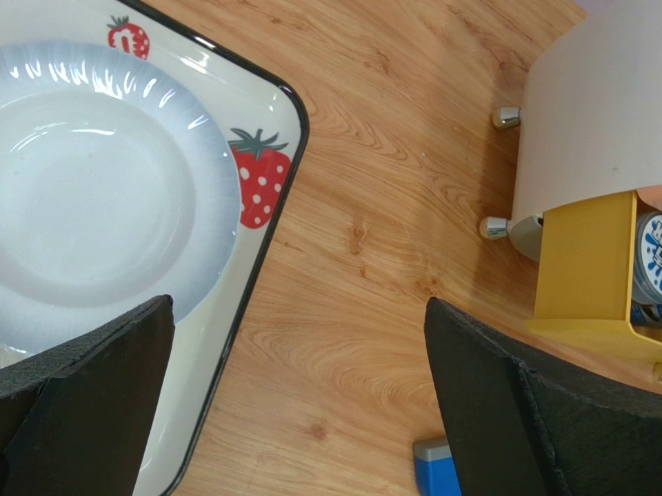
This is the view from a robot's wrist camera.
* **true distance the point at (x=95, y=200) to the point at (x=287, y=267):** 15.7 centimetres
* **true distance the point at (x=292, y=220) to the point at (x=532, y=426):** 31.7 centimetres
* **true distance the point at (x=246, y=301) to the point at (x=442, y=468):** 22.6 centimetres
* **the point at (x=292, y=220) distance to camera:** 38.6 centimetres
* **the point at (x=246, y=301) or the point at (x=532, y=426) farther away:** The point at (x=246, y=301)
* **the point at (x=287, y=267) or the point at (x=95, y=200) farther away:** The point at (x=287, y=267)
